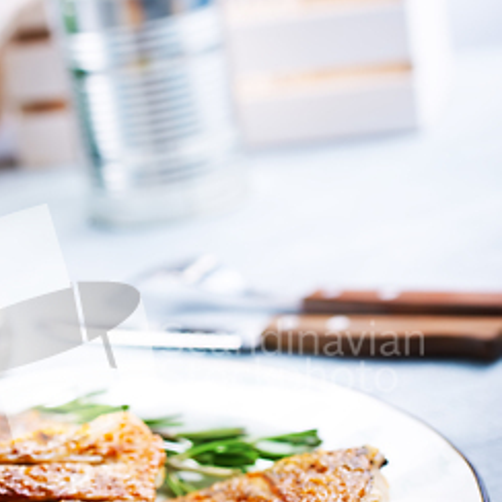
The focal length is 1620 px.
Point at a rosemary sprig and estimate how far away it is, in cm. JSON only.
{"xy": [200, 445], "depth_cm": 54.6}
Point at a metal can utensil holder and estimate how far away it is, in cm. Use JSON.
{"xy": [153, 97], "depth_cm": 85.1}
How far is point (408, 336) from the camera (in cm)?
62.4
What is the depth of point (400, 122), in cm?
92.2
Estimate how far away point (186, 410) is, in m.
0.567
